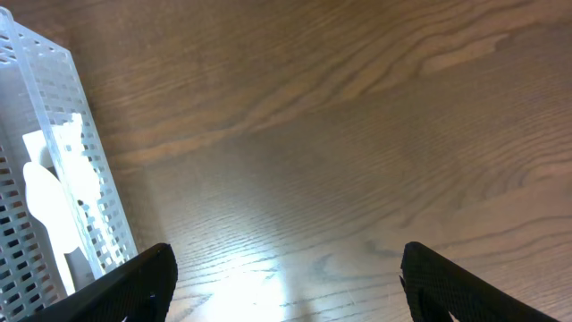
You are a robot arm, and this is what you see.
**Question:** By how much, and which way, is the white basket at 42,97 off to the side of the gripper in meters?
**Answer:** left 0.230

**Question:** How far must the end effector move forward until its tips are level with the white basket at 42,97 in meters? Leave out the unit.
**Answer:** 0.198

**Question:** tell me up or down in the wrist image to point at the white basket at 42,97
**Answer:** up

